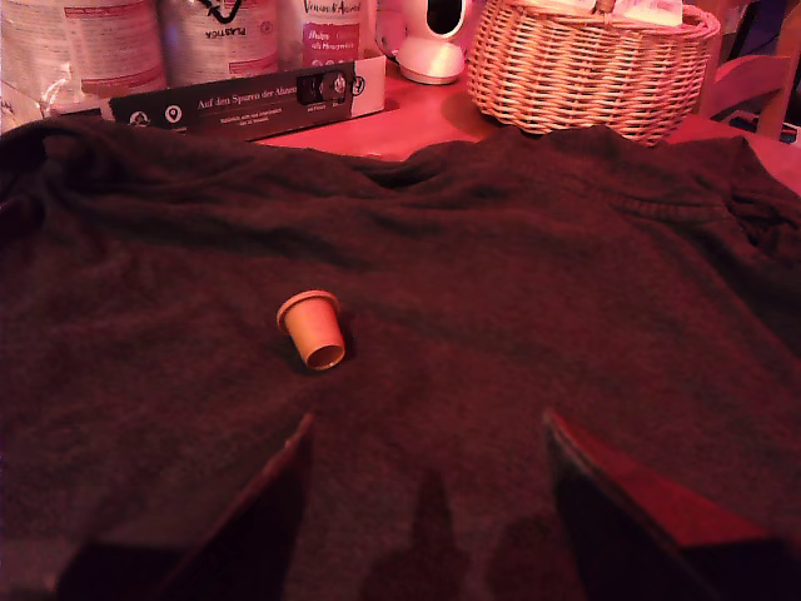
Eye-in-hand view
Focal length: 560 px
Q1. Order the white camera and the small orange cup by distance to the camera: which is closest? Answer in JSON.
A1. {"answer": "small orange cup"}

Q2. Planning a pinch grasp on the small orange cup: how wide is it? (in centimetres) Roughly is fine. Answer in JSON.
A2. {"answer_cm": 4}

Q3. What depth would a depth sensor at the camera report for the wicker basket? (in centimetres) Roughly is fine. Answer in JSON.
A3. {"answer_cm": 50}

